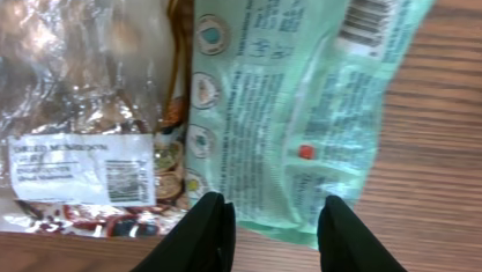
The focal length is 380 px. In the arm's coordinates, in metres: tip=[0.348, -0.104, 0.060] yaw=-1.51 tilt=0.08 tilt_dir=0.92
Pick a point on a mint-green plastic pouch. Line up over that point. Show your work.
Mint-green plastic pouch: pixel (294, 68)
Where the gripper would land: (275, 143)
Gap right in the picture ≈ 0.006 m
Gap up in the picture ≈ 0.027 m
Picture right, in the arm's axes = (cos(yaw), sin(yaw)) = (cos(-1.51), sin(-1.51)) = (0.061, -0.998)
Picture up, in the arm's axes = (-sin(yaw), cos(yaw)) = (0.998, 0.061)
Move = gap right × picture right + gap up × picture up = 0.006 × (0.061, -0.998) + 0.027 × (0.998, 0.061) = (0.027, -0.004) m
Target = tip + move = (0.348, -0.104) + (0.027, -0.004) = (0.375, -0.108) m
Distance to move = √(0.027² + (-0.004)²) = 0.027 m
Lined up before the move (within 0.02 m)? 0.027 ≥ 0.02, so no
